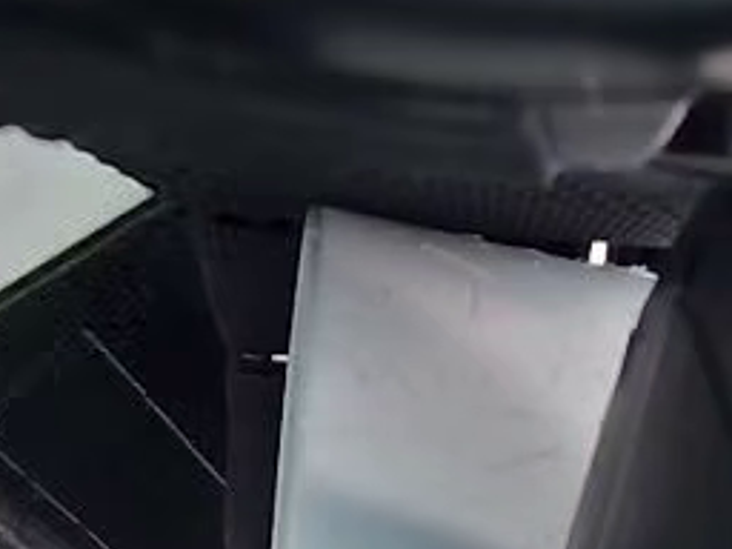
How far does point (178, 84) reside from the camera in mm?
57

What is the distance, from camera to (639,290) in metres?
0.096

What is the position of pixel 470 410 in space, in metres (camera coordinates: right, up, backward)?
(0.011, -0.015, -0.095)

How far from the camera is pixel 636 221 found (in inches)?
3.45

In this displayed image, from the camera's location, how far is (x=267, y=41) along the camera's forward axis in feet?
0.173

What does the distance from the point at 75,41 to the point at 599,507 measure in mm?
46

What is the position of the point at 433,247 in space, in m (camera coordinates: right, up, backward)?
(0.007, 0.003, -0.098)

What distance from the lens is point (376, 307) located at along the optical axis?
0.321 ft

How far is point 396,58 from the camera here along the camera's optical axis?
5.2 cm

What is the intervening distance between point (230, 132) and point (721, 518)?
1.60 inches

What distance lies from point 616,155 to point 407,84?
0.015 meters

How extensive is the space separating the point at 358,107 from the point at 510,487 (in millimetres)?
53

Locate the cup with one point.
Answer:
(413,544)

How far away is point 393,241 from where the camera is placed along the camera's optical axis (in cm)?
9.9

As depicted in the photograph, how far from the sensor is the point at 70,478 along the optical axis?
25.0cm
